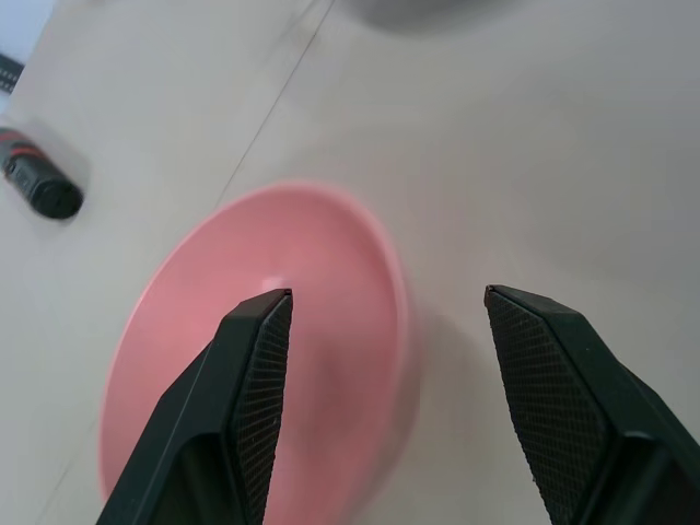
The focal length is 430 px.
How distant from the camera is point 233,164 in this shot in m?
0.300

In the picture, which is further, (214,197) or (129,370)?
(214,197)

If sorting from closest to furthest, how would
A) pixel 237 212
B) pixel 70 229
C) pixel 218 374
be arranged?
pixel 218 374, pixel 237 212, pixel 70 229

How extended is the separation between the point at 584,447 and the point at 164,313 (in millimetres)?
208

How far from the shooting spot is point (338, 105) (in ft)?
0.836

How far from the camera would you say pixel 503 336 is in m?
0.092

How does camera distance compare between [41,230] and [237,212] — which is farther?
[41,230]

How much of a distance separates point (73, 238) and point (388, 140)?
1.125ft

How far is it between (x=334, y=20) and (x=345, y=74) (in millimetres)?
47

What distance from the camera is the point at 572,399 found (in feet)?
0.212

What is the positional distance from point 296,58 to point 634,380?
0.283 metres

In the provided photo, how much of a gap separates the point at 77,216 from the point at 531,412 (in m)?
0.457

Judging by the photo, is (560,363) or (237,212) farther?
(237,212)

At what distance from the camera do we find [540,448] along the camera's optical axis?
7.5 cm

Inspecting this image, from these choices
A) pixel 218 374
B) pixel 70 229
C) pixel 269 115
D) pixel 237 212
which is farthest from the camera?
pixel 70 229

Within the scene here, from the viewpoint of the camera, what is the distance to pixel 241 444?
6.2 centimetres

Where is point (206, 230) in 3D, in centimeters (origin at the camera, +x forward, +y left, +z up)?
(21.9, 7.4, 1.8)

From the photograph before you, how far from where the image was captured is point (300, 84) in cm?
27.9

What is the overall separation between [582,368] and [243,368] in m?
0.052

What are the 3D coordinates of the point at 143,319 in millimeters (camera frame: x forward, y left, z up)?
(222, 108, -28)

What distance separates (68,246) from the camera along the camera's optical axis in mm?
411

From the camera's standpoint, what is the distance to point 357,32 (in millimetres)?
260

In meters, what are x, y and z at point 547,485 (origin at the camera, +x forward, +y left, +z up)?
(0.072, -0.033, -0.037)
